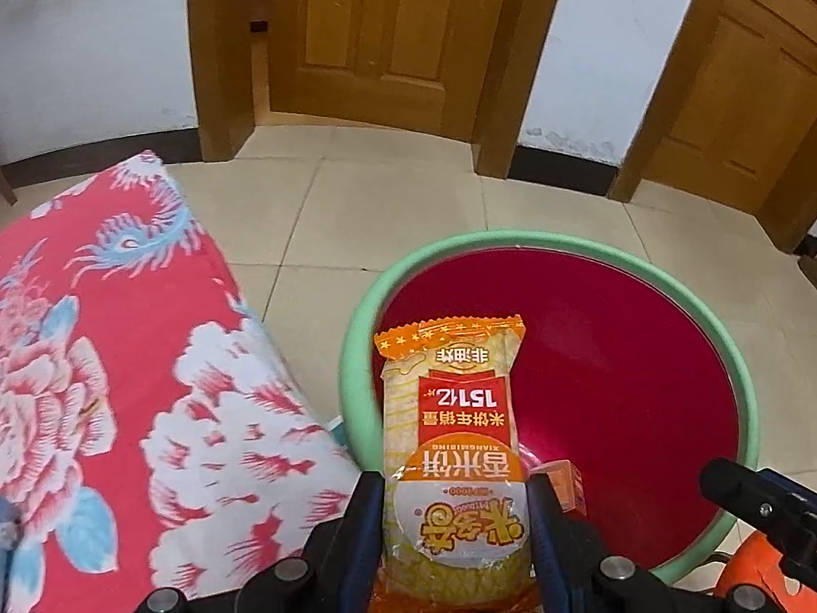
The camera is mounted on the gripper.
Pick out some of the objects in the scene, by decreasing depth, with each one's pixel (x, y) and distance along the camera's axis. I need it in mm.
orange small box: [565, 479]; 412 mm
red green round basin: [619, 373]; 358 mm
green plastic object: [362, 414]; 188 mm

